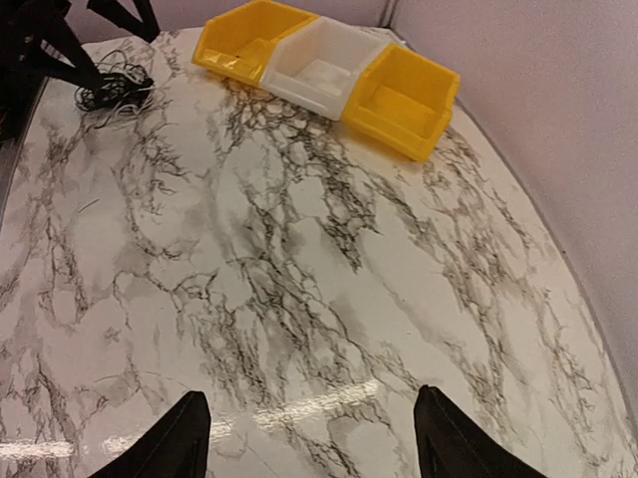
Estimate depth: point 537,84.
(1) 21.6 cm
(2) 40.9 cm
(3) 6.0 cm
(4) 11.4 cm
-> 2
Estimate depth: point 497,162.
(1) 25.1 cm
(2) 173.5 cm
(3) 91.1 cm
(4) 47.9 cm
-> 4
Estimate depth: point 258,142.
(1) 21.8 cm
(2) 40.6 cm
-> 2
